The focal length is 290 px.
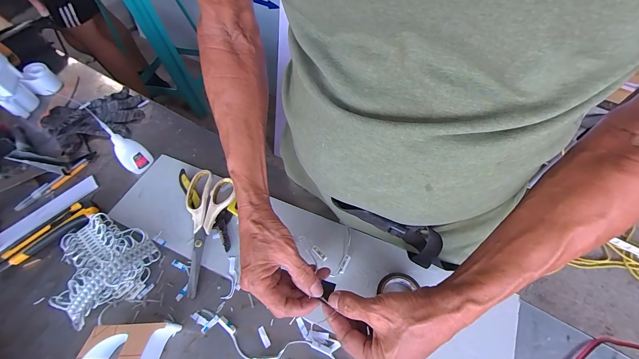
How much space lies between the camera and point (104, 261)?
40.2 centimetres

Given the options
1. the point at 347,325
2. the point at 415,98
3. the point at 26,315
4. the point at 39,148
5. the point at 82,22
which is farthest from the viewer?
the point at 82,22

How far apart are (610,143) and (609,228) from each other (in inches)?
2.86

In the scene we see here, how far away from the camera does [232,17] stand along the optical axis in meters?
0.33

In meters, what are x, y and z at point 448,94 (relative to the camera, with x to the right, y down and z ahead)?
(0.095, -0.063, 0.214)

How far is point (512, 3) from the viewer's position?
145 mm

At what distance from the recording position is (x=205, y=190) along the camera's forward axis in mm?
460

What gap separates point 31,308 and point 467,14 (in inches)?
23.48

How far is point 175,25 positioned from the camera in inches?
55.75

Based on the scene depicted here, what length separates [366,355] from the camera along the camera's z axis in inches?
10.84

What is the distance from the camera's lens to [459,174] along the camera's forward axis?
0.24m

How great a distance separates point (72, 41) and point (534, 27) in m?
1.57

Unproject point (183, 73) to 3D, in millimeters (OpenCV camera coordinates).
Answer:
(-703, -547, 1494)

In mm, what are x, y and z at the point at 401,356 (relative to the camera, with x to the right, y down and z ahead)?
(74, 158, 259)

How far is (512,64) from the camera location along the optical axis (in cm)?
17.5

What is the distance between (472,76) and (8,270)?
25.77 inches

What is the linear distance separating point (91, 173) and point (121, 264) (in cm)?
22.9

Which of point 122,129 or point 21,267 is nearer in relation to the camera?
point 21,267

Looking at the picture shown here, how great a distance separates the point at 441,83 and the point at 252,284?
25.7 centimetres

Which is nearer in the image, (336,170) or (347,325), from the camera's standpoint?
(336,170)

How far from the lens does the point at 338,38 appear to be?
0.25m

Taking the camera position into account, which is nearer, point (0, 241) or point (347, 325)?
point (347, 325)

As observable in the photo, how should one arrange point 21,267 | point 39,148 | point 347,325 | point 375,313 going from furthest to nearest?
point 39,148 > point 21,267 > point 347,325 > point 375,313
